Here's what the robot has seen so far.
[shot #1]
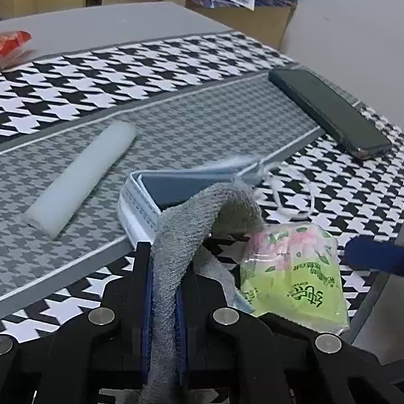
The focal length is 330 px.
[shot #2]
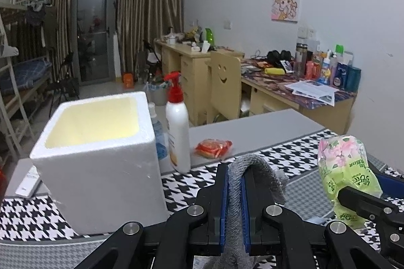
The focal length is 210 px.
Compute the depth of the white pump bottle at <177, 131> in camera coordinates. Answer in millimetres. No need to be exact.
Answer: 366
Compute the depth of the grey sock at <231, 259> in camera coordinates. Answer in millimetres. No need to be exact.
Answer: 96
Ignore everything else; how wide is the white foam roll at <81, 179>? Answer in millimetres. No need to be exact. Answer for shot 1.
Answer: 22
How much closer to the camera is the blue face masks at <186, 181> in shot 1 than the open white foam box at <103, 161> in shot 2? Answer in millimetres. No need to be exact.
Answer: 31
